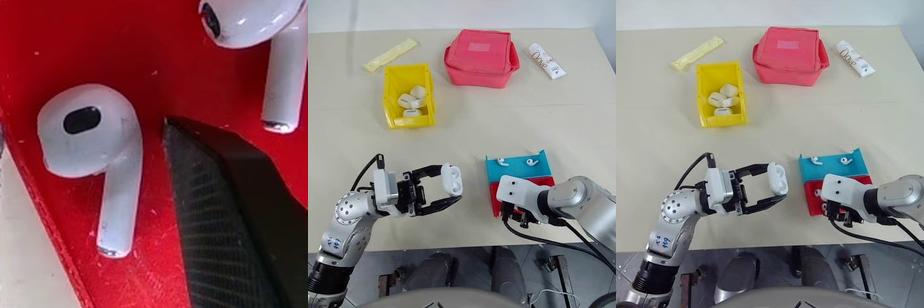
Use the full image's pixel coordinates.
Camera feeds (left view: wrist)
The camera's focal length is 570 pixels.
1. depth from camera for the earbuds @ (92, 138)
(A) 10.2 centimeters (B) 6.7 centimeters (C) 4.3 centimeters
A
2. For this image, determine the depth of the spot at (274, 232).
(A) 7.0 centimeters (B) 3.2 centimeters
A
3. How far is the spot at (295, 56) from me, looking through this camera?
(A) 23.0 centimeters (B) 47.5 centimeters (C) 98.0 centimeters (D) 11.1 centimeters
D
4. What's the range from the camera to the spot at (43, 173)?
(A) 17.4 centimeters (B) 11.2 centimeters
B
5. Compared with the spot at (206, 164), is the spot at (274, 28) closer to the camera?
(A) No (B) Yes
A
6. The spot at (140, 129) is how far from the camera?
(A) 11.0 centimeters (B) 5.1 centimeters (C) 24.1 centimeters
A
